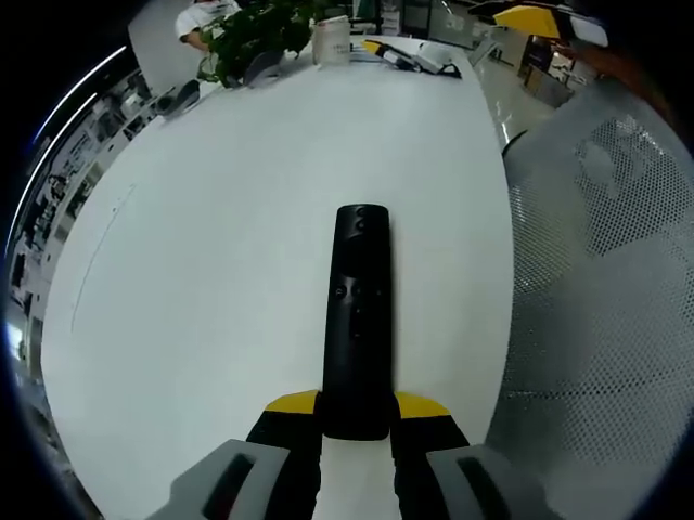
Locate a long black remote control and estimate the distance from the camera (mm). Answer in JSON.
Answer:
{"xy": [358, 314], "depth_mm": 119}

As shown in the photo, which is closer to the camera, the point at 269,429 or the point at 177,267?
the point at 269,429

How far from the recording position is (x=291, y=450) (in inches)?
2.21

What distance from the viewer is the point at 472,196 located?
177 millimetres

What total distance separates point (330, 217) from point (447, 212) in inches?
3.67

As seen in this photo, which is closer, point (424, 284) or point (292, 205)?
point (424, 284)

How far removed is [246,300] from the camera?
0.146m

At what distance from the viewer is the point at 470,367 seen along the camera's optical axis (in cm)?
12.5

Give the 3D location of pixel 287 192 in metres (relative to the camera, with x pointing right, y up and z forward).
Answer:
(-0.063, 0.077, 0.183)

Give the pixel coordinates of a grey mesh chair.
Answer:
(607,271)

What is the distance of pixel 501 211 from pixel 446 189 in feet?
0.182

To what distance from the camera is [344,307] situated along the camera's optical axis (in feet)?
0.397

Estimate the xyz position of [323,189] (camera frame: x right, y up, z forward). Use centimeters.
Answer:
(-3.0, 7.7, 18.2)

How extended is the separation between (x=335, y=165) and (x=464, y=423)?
0.230 metres

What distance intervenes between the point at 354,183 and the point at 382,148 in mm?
60

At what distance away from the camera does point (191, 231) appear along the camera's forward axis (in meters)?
0.174

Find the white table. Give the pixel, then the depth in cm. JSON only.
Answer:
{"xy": [217, 271], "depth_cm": 15.6}

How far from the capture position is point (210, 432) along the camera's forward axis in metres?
0.108

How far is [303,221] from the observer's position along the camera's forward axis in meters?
0.169

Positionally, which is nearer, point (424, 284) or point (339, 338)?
point (339, 338)
